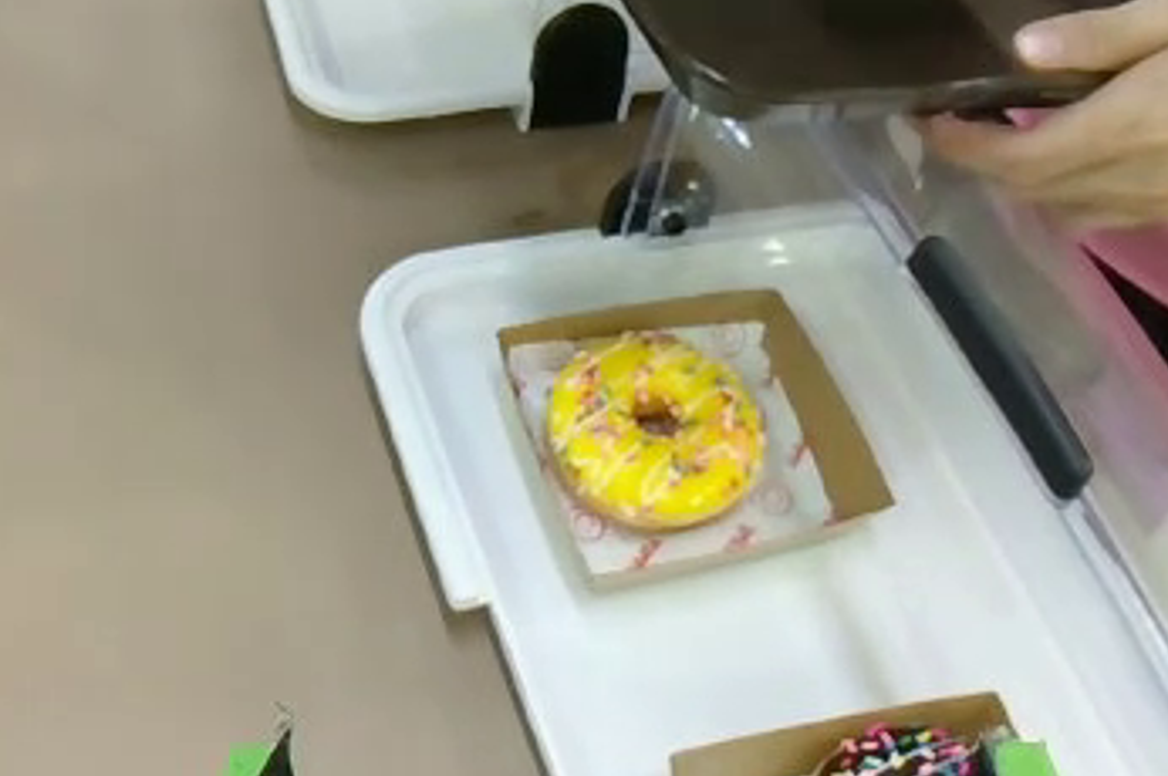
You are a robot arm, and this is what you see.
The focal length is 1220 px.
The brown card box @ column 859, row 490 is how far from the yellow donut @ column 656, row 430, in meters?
0.09
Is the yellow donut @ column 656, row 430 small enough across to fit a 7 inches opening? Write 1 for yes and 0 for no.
1
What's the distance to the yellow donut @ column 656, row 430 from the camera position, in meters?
0.51
